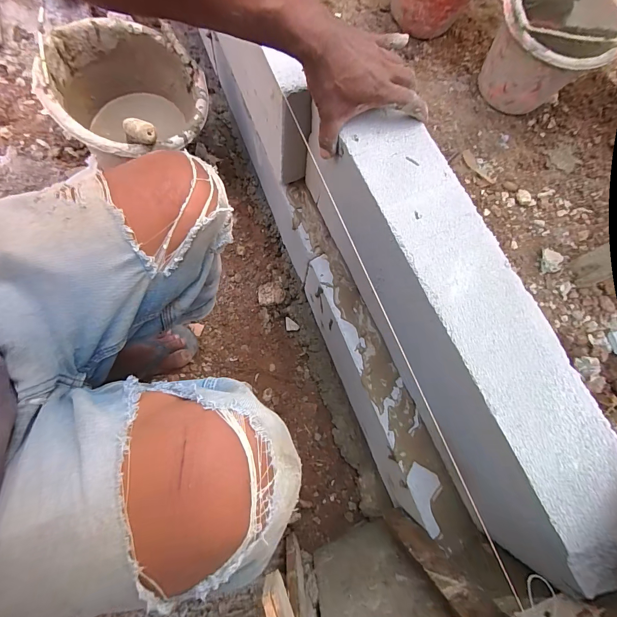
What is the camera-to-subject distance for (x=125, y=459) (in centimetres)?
21.7

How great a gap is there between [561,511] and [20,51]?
130.1cm

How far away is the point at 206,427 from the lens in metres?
0.221

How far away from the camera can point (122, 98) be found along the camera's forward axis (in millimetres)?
731

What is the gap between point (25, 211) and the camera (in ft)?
0.945

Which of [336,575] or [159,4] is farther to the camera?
[336,575]

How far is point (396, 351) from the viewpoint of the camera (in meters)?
0.535

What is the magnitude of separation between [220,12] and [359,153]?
0.614 ft

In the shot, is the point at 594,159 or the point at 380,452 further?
the point at 594,159

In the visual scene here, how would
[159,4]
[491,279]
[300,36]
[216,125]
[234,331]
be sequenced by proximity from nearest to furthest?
1. [159,4]
2. [300,36]
3. [491,279]
4. [234,331]
5. [216,125]

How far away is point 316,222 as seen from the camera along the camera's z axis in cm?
57.9

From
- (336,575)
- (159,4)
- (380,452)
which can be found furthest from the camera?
(380,452)

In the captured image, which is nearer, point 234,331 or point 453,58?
point 234,331

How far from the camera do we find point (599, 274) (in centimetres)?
78.5

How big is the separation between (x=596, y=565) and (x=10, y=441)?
52.1 centimetres

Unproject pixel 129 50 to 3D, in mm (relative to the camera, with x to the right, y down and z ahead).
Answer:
(-374, -536, 664)

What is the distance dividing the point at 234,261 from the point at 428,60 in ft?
2.775

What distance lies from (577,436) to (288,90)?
48.6cm

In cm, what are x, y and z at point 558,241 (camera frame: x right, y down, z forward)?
(63.4, -17.2, 87.2)

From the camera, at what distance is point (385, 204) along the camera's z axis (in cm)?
37.1

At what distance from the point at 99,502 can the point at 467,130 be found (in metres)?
1.101

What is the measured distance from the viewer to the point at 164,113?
76.1 centimetres

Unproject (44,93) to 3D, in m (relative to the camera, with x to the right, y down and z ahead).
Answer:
(-0.444, -0.362, 0.532)
